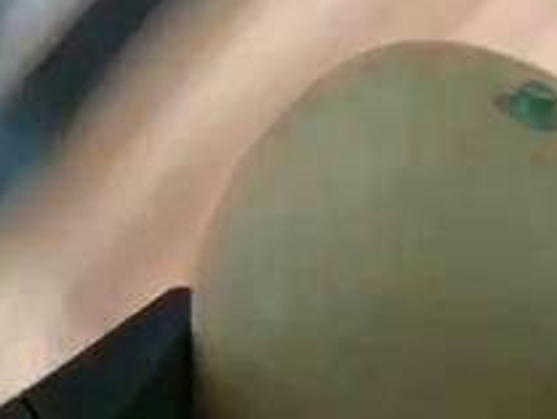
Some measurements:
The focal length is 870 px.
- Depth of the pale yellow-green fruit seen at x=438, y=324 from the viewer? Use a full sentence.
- The pale yellow-green fruit seen at x=438, y=324 lies at roughly 0.075 m from the camera.
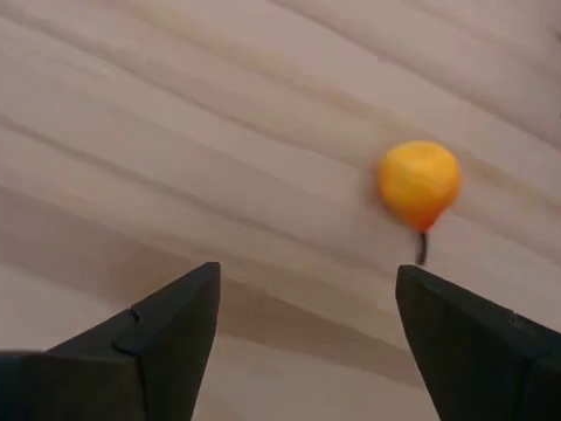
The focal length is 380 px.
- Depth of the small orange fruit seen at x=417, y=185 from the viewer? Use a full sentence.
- The small orange fruit seen at x=417, y=185 lies at roughly 0.146 m from the camera.
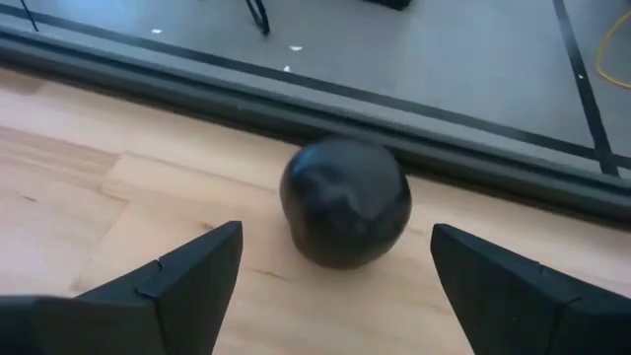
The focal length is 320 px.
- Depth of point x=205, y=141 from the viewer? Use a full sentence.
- Point x=205, y=141 lies at roughly 0.190 m from the camera.
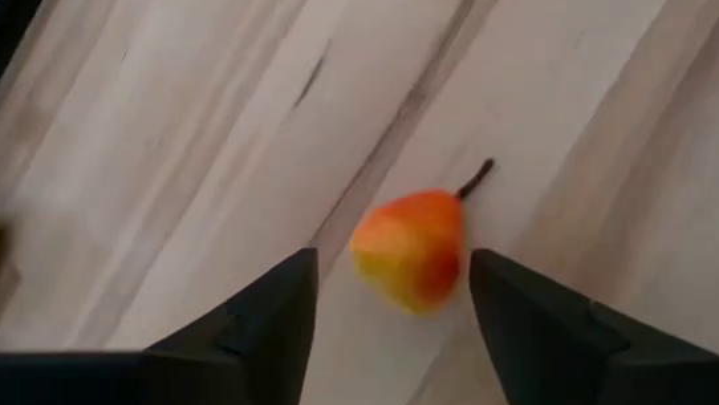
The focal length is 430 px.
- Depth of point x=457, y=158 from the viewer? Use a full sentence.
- Point x=457, y=158 lies at roughly 0.132 m from the camera.
